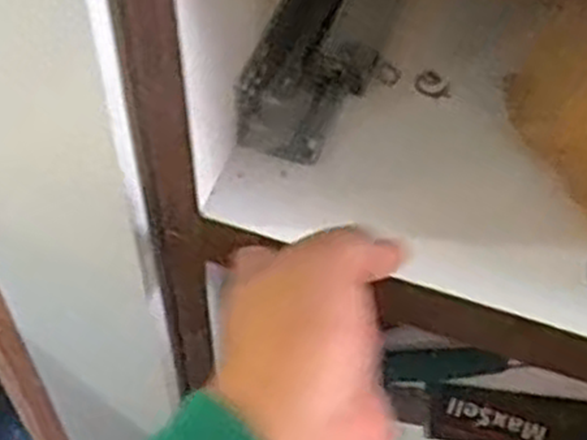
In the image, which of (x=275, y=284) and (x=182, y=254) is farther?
(x=182, y=254)

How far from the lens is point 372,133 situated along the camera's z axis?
0.486m

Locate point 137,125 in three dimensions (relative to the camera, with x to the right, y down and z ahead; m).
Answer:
(-0.071, -0.043, 0.406)

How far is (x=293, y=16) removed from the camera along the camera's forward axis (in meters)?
0.506

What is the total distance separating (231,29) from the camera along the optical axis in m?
0.415

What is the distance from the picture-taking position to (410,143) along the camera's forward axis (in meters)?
0.486

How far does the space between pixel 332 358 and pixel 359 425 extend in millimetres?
27

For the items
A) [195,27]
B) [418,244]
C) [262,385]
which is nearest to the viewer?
[262,385]

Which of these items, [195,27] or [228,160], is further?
[228,160]

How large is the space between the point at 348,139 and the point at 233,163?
6.3 cm

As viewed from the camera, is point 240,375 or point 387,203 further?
point 387,203

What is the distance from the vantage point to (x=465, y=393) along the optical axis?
2.057 ft

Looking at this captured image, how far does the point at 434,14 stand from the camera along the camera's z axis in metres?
0.543

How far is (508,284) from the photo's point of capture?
1.437 feet

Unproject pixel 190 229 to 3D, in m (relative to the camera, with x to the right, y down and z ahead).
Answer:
(-0.052, 0.005, 0.457)

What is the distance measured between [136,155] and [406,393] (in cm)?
29.8

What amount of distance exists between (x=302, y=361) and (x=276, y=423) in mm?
23

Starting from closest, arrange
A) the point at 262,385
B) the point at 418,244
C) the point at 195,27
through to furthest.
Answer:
the point at 262,385 → the point at 195,27 → the point at 418,244

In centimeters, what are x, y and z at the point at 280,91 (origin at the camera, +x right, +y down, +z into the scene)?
(-0.7, -7.0, 49.0)

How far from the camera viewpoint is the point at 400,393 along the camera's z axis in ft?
2.051

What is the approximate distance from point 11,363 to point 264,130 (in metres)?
0.294

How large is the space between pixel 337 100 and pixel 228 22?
4.04 inches

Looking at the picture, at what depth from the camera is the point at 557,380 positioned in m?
0.627
